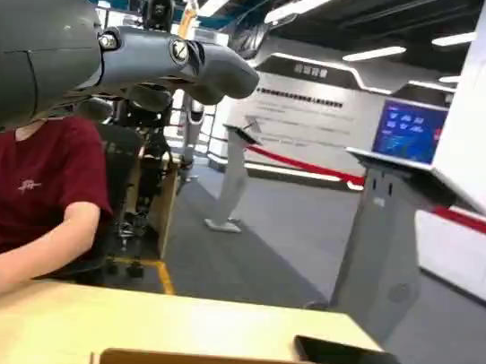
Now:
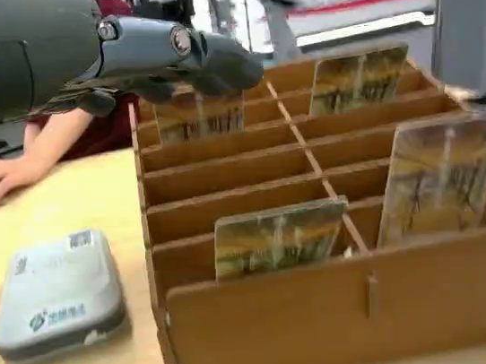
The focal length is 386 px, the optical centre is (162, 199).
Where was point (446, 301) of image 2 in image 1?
out of view
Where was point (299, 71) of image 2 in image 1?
out of view
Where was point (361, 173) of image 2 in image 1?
out of view
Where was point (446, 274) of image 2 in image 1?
out of view
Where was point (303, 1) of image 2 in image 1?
[261, 142]
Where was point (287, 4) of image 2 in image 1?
[247, 140]
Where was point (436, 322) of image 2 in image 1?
out of view
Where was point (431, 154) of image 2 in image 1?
out of view
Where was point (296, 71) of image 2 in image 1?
out of view
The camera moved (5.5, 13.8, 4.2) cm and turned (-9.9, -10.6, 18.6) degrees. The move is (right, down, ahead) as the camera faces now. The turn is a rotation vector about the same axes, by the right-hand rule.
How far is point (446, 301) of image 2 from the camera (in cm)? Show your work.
In image 1: out of view, so can't triangulate
Depth ≈ 17.9 cm
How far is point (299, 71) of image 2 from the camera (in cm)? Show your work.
In image 1: out of view, so can't triangulate
Depth ≈ 26.5 cm
